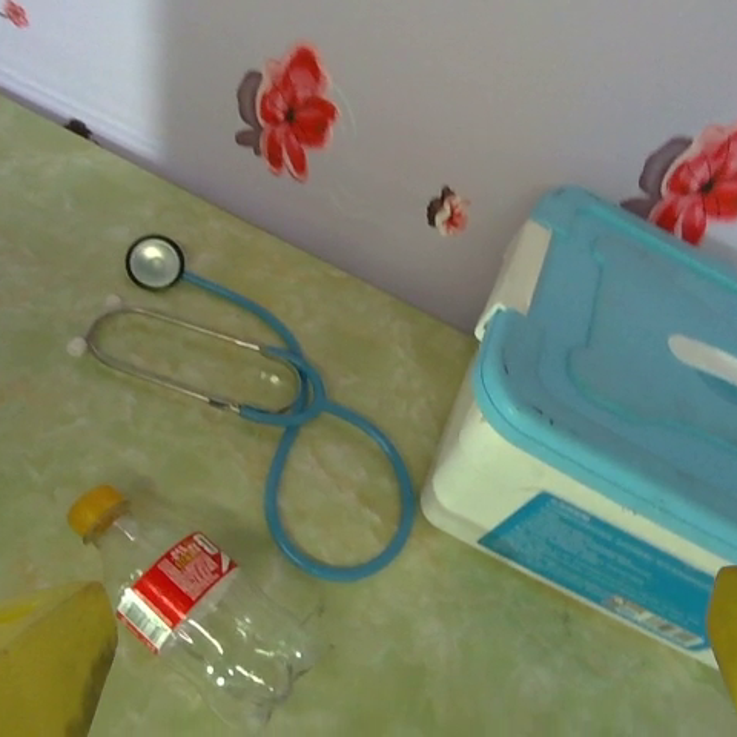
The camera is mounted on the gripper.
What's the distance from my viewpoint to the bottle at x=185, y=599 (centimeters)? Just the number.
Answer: 30.7
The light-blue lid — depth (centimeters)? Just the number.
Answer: 34.8
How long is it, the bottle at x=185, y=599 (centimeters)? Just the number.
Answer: 16.1
